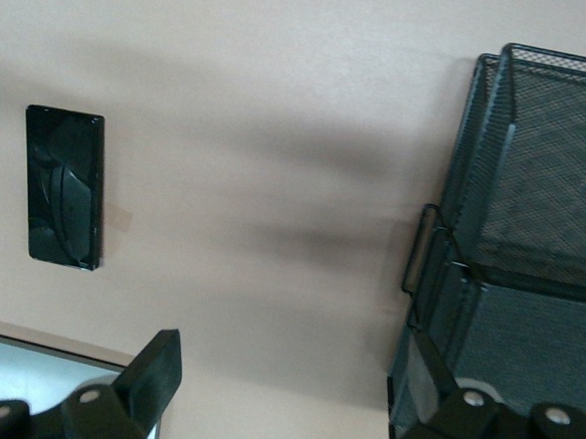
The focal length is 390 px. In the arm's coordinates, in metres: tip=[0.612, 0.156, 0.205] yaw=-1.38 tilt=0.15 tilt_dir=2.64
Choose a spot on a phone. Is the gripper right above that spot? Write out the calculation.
Phone: at (65, 140)
Where the gripper would land: (331, 211)
Offset right in the image ~ -0.250 m
Offset up in the image ~ 0.072 m
Image right, in the arm's axes = (cos(yaw), sin(yaw)) = (cos(-1.38), sin(-1.38)) = (0.190, -0.982)
Image up, in the arm's axes = (-sin(yaw), cos(yaw)) = (0.982, 0.190)
Move = offset right * image right + offset up * image up = -0.250 * (0.190, -0.982) + 0.072 * (0.982, 0.190) = (0.023, 0.259) m
Target = tip + move = (0.612, 0.156) + (0.023, 0.259) = (0.635, 0.415) m
Length of the move = sqrt(0.023**2 + 0.259**2) = 0.260 m
Lined up (within 0.02 m)? 0.260 >= 0.02, so no
